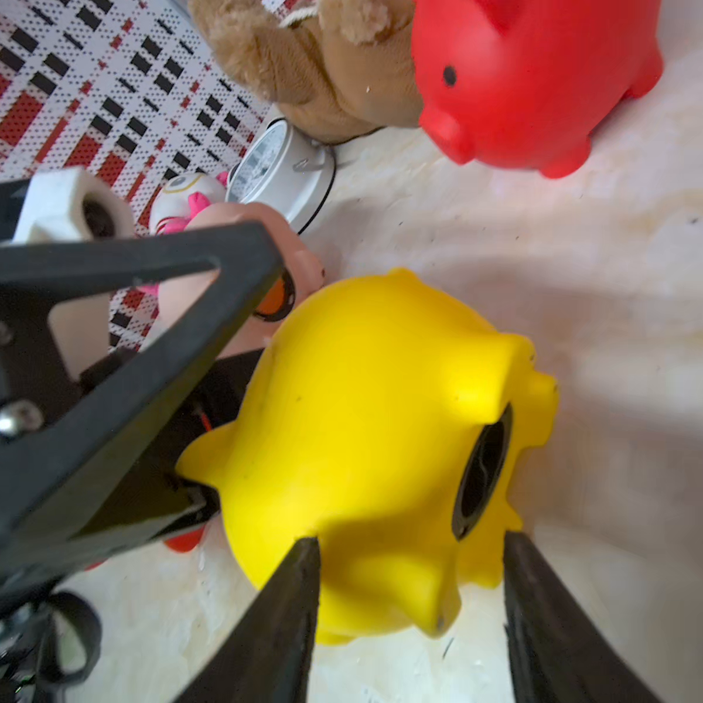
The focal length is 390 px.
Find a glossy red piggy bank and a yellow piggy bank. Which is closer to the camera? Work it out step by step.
Glossy red piggy bank: at (526, 69), depth ≈ 16.2 cm
Yellow piggy bank: at (397, 403), depth ≈ 10.0 cm
Comparison: 10.0 < 16.2
Closer to the camera: yellow piggy bank
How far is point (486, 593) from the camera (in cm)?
15.5
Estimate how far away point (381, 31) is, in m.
0.24
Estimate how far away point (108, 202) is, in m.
0.17
